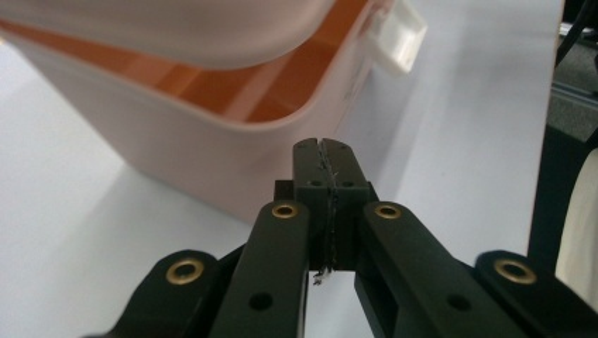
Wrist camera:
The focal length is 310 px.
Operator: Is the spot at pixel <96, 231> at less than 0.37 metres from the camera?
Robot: yes
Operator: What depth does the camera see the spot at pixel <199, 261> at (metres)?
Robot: 0.061 metres
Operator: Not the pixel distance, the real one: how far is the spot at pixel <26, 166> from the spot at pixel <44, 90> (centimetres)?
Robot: 8.2 centimetres
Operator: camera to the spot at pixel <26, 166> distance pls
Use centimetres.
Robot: 23.8 centimetres
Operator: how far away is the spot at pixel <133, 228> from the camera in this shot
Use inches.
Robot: 8.5 inches
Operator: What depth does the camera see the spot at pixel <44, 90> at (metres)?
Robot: 0.277 metres
